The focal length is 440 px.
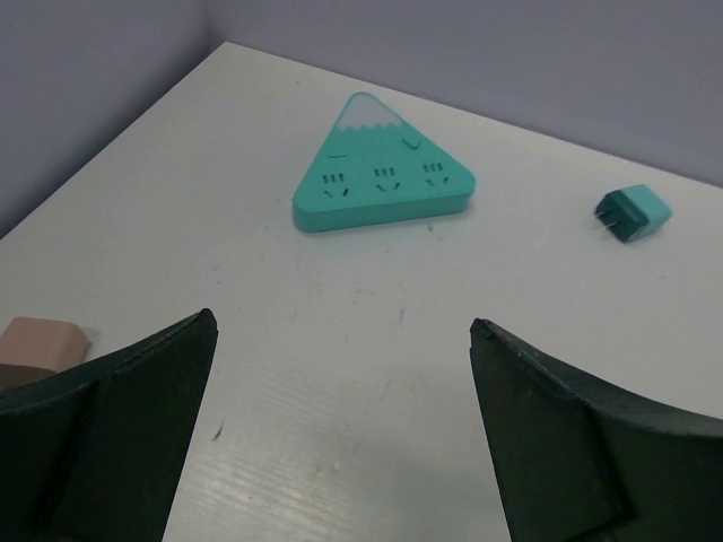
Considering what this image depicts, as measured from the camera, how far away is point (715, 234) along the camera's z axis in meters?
0.401

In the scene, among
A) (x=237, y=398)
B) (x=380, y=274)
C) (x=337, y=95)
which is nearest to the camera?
(x=237, y=398)

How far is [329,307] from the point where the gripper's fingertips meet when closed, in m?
0.170

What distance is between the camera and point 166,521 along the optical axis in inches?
4.51

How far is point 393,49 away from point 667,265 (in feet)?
1.076

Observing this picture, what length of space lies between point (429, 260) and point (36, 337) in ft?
0.880

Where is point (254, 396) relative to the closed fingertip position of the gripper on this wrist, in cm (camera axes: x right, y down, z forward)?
(-6.0, 6.0, 12.8)

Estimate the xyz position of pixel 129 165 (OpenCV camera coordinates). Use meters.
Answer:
(-0.200, -0.094, 0.381)

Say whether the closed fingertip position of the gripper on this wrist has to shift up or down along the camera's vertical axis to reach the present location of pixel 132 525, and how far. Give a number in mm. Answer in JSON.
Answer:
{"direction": "down", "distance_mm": 38}

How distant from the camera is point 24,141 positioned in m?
0.336

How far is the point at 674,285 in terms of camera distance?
0.362 meters

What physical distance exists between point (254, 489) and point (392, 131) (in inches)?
11.19

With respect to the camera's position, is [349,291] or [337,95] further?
[337,95]

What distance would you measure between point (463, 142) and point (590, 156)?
13.3 centimetres

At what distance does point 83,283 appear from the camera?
31.1 centimetres

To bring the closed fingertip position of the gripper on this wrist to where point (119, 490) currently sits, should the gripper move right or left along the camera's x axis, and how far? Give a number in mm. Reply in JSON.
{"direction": "left", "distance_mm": 44}

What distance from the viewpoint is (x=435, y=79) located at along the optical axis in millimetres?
459

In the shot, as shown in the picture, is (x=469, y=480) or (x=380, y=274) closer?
(x=469, y=480)

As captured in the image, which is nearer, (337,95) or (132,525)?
(132,525)

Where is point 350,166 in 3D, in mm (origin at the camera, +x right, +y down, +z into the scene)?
(-7, -85, 350)

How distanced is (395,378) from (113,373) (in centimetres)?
21.9

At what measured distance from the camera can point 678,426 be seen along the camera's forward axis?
6.4cm

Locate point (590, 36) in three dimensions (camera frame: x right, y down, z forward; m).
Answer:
(0.200, -0.206, 0.380)

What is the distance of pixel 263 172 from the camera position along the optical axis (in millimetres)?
390

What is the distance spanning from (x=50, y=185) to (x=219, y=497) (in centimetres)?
30.0

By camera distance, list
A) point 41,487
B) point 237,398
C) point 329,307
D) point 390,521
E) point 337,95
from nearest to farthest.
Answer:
point 41,487
point 390,521
point 237,398
point 329,307
point 337,95

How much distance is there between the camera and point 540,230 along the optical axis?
1.250 ft
